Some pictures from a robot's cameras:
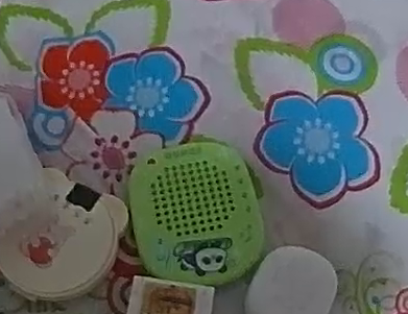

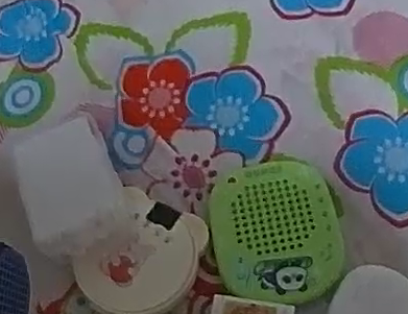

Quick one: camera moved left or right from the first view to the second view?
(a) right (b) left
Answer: b
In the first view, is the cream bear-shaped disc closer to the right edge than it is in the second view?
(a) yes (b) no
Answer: b
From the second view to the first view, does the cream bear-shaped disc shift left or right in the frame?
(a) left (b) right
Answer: a
